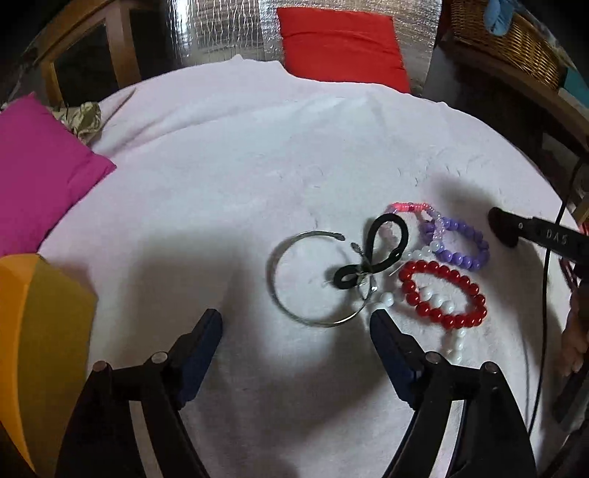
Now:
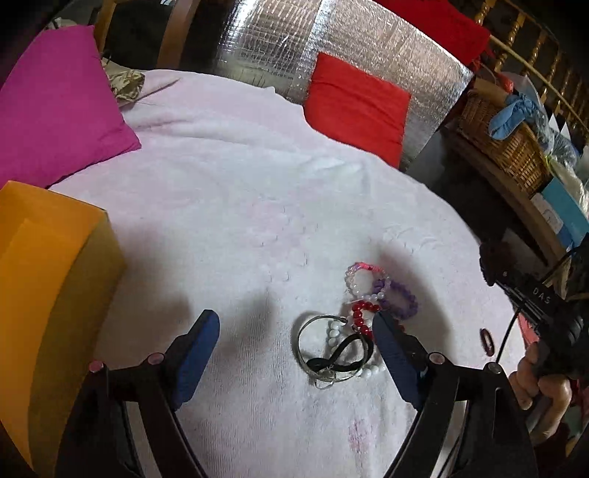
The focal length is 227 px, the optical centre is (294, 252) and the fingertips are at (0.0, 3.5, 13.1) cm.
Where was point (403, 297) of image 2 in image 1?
[465, 239]
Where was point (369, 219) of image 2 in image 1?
[393, 147]
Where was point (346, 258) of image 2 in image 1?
[376, 201]
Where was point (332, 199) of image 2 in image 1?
[343, 136]
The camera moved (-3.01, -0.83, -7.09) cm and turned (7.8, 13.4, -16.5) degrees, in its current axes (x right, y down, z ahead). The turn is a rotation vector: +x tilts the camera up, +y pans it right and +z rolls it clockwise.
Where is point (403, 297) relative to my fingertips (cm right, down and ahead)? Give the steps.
Same point in image 1: (465, 239)
Lens distortion: too large to triangulate
Depth by eye ≈ 25.2 cm
Right of the camera ≈ 13.4 cm
Down from the camera ≈ 5.5 cm
From the fingertips = (right, down, depth) - fingertips = (13.4, 5.5, 25.2) - (0.0, 3.5, 13.1) = (13.4, 2.0, 12.1) cm
Would the fingertips close on that exact spot? no
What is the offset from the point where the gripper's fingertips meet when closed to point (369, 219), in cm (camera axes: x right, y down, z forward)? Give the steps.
Same point in image 1: (393, 147)
Lens distortion: too large to triangulate
Depth by eye ≈ 33.5 cm
Right of the camera ≈ 11.6 cm
Down from the camera ≈ -5.2 cm
From the fingertips = (right, down, depth) - fingertips = (11.6, -5.2, 33.5) - (0.0, 3.5, 13.1) = (11.6, -8.7, 20.4) cm
Would the fingertips close on that exact spot? no
